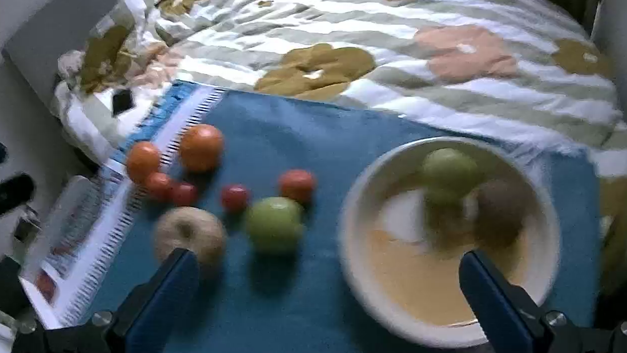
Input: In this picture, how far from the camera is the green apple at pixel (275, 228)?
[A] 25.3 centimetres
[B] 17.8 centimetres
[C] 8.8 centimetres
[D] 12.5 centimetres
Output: A
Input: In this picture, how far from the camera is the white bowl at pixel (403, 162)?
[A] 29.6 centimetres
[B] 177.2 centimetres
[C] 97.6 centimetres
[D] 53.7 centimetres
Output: A
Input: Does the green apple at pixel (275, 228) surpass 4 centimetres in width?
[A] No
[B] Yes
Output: B
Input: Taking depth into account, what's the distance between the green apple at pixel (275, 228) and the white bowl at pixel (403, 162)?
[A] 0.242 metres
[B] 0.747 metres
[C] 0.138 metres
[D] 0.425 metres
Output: C
